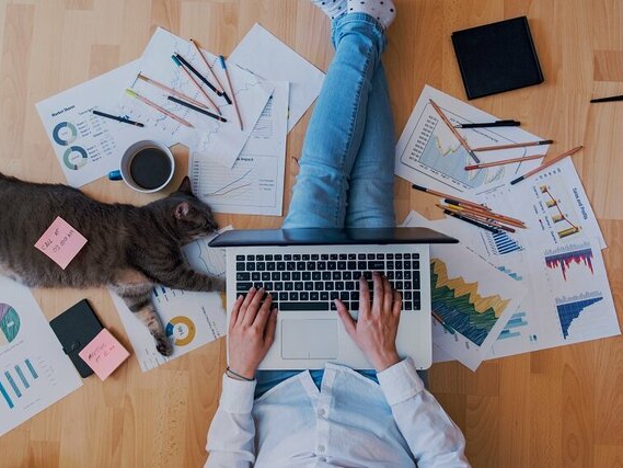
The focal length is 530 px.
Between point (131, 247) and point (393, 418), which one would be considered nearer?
point (393, 418)

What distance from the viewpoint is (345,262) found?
103cm

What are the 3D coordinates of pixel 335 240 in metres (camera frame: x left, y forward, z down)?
(-0.04, 0.99, 0.01)

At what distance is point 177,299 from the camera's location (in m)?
1.27

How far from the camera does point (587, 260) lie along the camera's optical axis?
1262mm

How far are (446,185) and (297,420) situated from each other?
656 millimetres

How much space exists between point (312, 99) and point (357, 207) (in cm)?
31

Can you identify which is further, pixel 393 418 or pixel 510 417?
pixel 510 417

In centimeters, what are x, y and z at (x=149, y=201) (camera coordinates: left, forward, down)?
(40, 129, -8)

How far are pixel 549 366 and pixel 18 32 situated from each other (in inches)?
60.8

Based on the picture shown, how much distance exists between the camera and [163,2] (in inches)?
52.3

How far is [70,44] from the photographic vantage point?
1.33 metres

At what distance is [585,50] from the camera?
4.28 feet

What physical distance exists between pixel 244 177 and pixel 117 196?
0.32m

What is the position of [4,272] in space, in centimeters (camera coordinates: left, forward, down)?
(73, 125, 9)

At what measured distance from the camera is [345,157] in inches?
46.7

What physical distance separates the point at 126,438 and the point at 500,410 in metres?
0.89

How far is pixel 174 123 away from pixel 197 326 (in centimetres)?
50

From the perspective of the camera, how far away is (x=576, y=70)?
131 cm

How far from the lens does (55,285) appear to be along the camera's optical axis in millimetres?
1248
